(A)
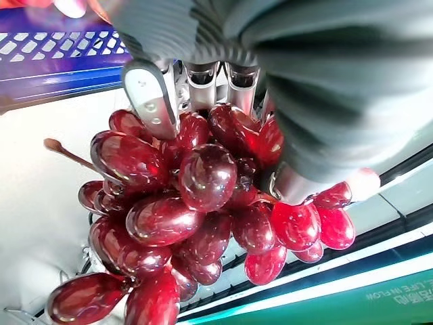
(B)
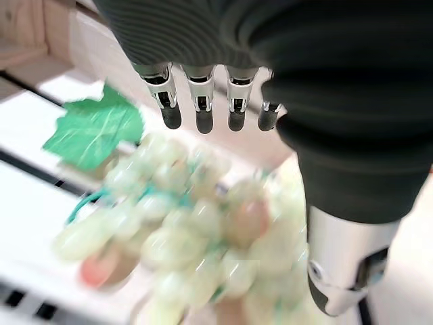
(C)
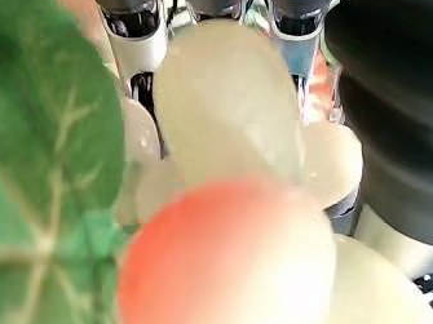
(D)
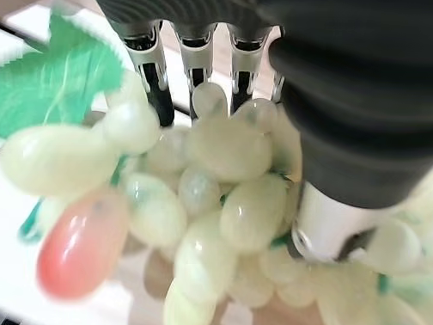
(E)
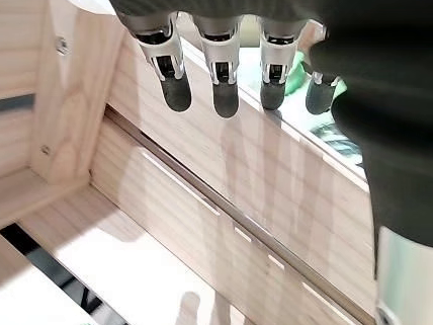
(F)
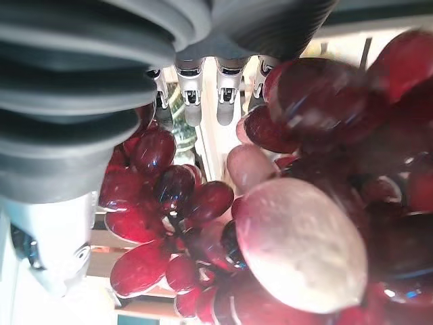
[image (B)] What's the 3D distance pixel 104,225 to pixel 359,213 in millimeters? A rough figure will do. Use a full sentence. Measured in 3D, the distance from pixel 104,225 to pixel 359,213 is 113 millimetres.
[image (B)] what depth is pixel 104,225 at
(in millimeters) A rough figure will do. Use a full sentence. By my estimate, pixel 104,225 is 110 millimetres from the camera.
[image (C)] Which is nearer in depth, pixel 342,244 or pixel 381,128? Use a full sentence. In the depth comparison of pixel 342,244 and pixel 381,128, the closer one is pixel 381,128.
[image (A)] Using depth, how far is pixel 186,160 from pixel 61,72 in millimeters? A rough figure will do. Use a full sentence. A string stretched from pixel 186,160 to pixel 61,72 would measure 359 millimetres.
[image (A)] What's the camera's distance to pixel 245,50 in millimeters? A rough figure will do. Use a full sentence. The camera is separated from pixel 245,50 by 66 millimetres.
